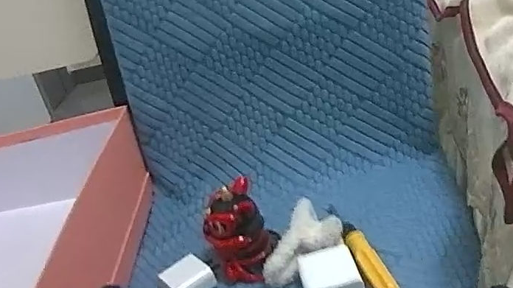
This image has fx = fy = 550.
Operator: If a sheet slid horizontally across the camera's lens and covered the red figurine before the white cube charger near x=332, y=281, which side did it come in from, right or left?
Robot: left
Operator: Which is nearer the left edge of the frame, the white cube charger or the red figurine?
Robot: the red figurine
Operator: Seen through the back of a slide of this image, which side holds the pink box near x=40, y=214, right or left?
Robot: right
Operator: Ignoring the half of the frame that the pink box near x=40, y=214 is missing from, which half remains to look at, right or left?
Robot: left
